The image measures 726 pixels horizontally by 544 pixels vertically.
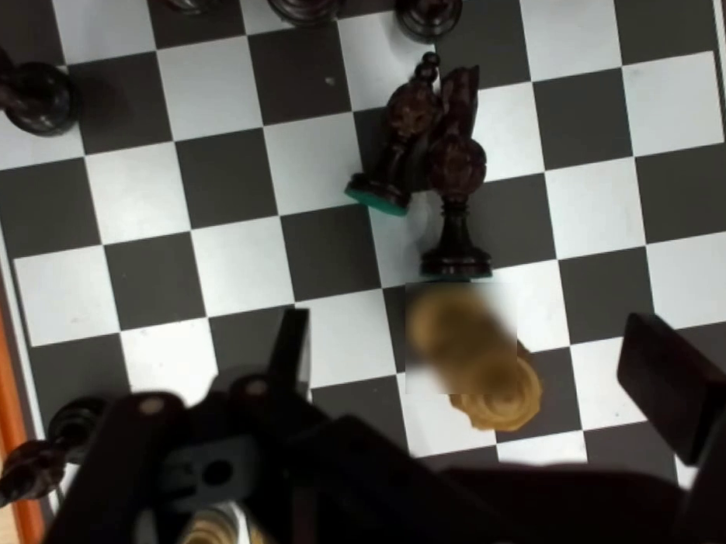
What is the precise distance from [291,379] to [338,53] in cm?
17.4

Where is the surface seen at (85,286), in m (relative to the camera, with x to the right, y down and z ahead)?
(-0.124, 0.007, 0.256)

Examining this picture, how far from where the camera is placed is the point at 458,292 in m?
0.239

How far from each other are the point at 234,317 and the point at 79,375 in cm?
7.5

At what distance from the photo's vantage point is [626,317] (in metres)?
0.259

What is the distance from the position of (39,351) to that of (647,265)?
10.90 inches

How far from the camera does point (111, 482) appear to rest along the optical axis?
0.087 meters

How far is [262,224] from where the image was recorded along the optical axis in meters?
0.255

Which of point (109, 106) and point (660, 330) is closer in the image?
point (660, 330)

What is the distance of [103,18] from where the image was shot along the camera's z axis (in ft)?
0.810

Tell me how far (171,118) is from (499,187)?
0.486 ft

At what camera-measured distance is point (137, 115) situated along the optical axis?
250 millimetres

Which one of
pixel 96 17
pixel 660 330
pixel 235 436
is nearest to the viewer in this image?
pixel 235 436

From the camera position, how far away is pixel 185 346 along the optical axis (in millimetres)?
259

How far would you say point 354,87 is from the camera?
25.0cm

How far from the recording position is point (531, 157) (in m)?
0.253

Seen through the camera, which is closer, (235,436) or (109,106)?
(235,436)

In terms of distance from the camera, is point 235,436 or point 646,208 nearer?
point 235,436

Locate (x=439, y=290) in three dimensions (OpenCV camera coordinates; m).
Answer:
(0.033, 0.008, 0.243)

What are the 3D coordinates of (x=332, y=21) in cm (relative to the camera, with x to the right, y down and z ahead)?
(-1.3, -10.9, 24.7)

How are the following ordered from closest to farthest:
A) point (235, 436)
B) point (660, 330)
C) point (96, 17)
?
point (235, 436), point (660, 330), point (96, 17)

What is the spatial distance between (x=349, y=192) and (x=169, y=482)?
6.31 inches
